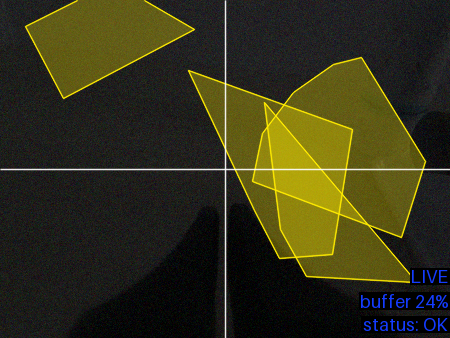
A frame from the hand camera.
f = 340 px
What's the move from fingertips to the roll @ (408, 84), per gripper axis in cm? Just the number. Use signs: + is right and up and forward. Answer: 20, 1, 29
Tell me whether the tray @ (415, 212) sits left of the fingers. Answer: no
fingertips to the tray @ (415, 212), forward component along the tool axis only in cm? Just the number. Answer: 21
